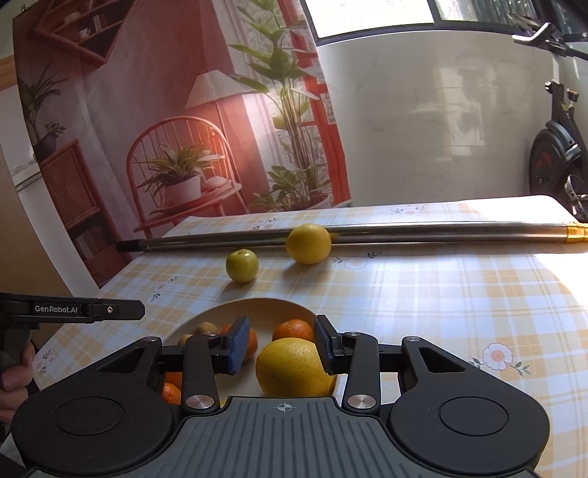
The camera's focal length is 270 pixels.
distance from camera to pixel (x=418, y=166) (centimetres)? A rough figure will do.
125 centimetres

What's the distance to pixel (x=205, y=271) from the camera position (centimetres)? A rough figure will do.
45 centimetres

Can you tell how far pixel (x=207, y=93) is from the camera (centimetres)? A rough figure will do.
87 centimetres

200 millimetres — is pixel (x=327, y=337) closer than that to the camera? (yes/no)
yes

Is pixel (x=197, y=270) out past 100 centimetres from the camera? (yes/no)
no

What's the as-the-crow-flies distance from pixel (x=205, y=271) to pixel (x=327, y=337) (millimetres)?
374 millimetres

